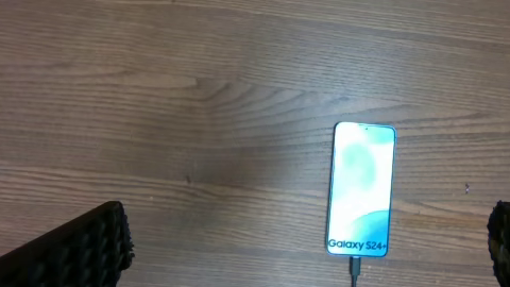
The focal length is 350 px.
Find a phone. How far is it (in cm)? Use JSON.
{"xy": [364, 142], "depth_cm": 42.1}
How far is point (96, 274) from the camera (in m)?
0.079
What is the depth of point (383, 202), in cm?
41.9
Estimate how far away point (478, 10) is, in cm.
45.8
